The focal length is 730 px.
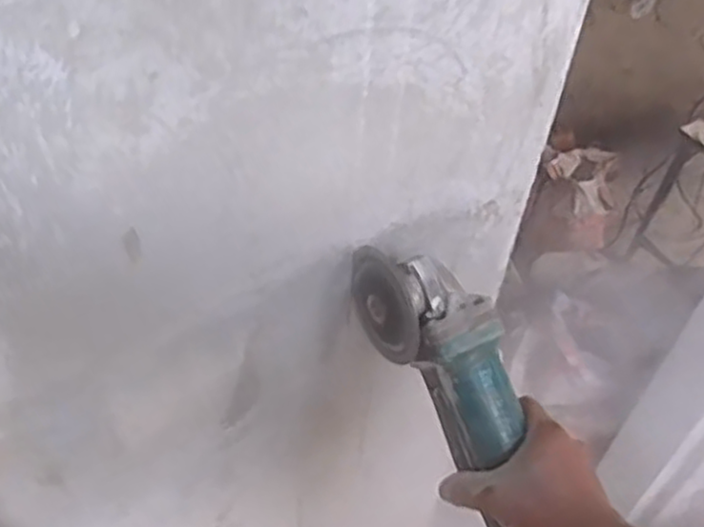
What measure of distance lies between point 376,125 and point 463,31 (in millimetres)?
84

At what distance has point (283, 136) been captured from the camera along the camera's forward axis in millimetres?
483

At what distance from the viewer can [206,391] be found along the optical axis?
616 millimetres

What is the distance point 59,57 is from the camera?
37.0 cm

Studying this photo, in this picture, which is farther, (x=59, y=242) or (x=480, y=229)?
(x=480, y=229)

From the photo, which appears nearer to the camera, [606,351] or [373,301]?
[373,301]

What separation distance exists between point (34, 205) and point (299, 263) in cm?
21.5

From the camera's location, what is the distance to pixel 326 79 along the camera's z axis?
472 mm

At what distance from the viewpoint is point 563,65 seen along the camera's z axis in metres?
0.593

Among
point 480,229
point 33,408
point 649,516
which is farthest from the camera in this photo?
point 649,516

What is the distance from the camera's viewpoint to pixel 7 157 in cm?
38.7

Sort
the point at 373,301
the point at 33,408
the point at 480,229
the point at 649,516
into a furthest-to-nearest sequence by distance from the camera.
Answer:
the point at 649,516 > the point at 480,229 > the point at 373,301 > the point at 33,408

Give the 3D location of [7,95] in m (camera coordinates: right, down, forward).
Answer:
(-0.174, -0.084, 0.367)

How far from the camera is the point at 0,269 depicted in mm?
430

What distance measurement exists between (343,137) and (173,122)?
0.129 metres

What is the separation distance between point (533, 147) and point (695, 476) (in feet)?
5.790

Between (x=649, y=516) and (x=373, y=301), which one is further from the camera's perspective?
(x=649, y=516)

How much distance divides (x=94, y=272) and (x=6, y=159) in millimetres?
102

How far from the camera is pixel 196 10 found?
39.3 cm

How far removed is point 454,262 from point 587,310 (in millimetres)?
1766

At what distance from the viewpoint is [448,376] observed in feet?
1.899

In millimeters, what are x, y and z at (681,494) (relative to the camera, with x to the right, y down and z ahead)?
(942, 667, 2097)

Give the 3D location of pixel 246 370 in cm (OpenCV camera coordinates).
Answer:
(-9.3, 9.4, 62.7)
